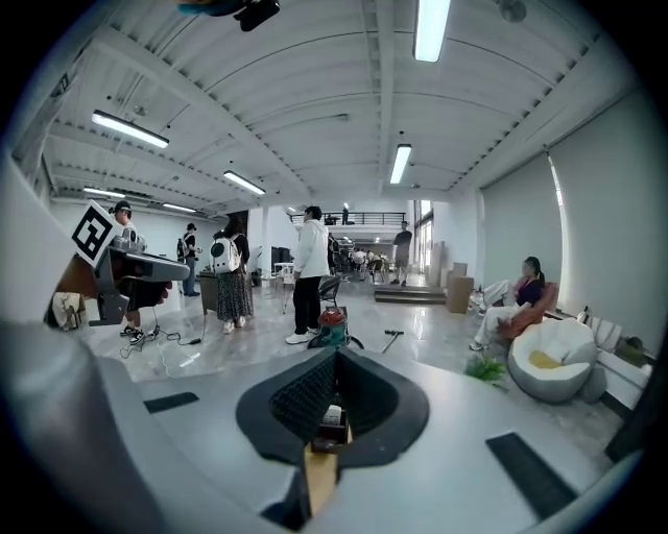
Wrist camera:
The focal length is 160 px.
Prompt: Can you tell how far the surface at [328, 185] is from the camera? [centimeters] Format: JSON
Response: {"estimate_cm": 376.2}

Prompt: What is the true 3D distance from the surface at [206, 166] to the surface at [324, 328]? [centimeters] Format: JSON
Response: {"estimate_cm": 385.1}

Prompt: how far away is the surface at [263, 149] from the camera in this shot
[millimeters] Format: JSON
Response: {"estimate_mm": 2102}

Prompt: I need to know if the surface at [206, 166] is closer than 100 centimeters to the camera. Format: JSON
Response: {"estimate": false}

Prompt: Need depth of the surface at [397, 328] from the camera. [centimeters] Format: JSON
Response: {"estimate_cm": 219.4}

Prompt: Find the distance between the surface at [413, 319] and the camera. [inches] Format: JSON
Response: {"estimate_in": 97.6}

